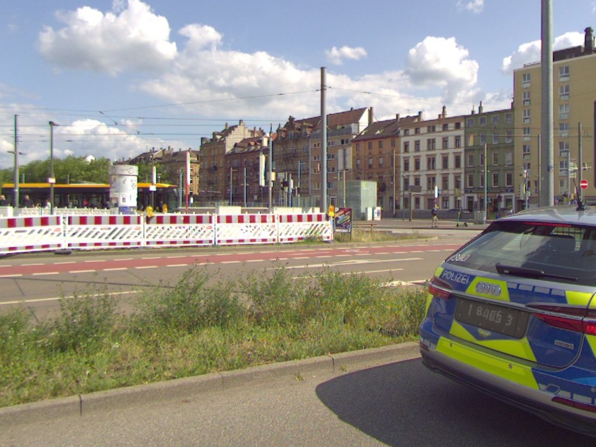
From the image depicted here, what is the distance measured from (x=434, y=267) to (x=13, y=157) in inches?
1494

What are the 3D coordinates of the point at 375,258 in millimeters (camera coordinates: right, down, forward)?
(2003, 841, 13656)

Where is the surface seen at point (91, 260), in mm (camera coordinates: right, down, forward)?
(-4959, 832, 13253)

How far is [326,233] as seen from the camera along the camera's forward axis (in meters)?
19.1

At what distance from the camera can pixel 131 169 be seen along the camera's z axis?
21577 mm

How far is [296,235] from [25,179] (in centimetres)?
2749

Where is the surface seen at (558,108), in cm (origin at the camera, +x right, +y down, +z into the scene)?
(3914, -1653, 7678)

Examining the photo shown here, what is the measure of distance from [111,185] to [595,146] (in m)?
17.4

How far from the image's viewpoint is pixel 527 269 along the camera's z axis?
330 centimetres

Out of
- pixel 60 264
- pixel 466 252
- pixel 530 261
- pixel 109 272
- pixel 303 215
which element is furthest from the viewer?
pixel 303 215

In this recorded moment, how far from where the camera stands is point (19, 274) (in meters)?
10.8

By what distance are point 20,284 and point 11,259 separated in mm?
4400

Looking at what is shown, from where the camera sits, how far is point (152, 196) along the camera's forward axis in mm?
39248

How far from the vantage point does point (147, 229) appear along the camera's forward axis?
23.5 m

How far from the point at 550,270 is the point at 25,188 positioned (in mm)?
42069

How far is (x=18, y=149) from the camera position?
3647 centimetres

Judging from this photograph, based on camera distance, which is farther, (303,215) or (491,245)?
(303,215)

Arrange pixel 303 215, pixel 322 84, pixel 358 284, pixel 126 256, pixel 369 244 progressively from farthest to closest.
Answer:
pixel 322 84 → pixel 303 215 → pixel 369 244 → pixel 126 256 → pixel 358 284

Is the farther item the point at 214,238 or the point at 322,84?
the point at 322,84

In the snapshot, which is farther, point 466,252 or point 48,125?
point 48,125

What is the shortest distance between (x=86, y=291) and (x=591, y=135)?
9.41 m

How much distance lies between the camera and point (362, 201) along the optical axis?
5747 cm

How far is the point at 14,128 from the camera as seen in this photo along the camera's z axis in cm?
3594
